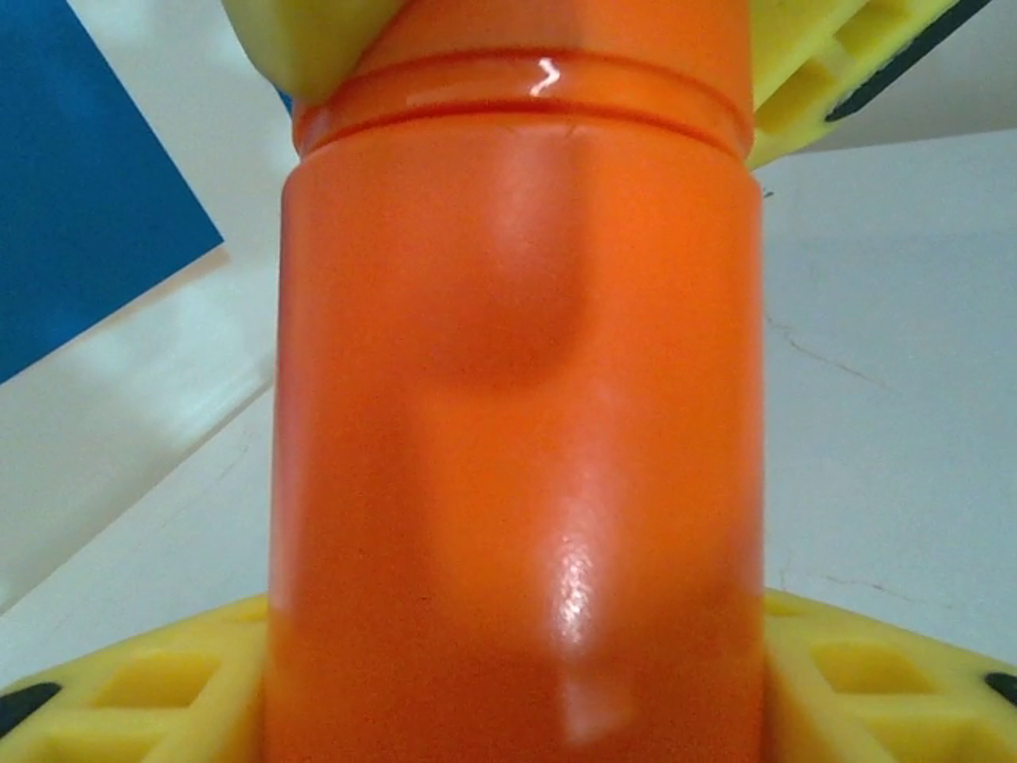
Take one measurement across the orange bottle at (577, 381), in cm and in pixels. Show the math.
Real size ≈ 4.9 cm
Opposite edges: (278, 381), (760, 381)
Size in pixels = 760 − 278 = 482 px
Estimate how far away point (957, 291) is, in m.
0.359
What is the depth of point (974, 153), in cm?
47.4
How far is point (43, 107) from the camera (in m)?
0.452
